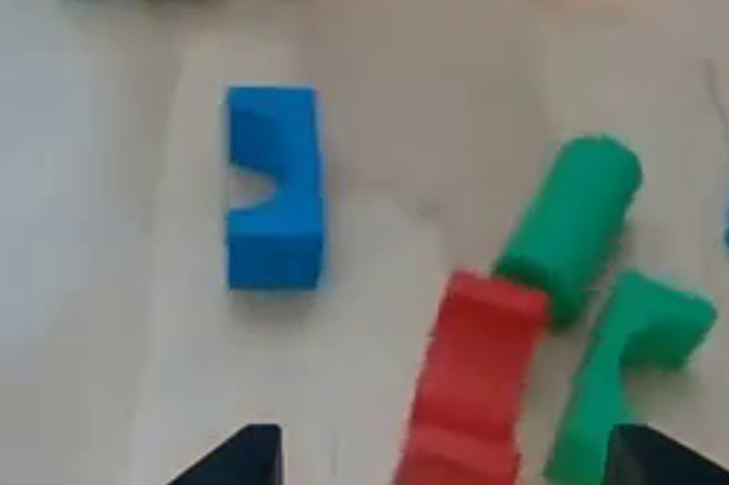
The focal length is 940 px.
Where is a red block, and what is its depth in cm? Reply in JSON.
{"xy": [460, 460], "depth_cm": 24.5}
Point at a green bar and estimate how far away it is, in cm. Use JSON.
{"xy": [559, 254], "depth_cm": 28.4}
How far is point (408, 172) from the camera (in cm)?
33.2
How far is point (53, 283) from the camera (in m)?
0.295
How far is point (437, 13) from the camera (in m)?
0.378
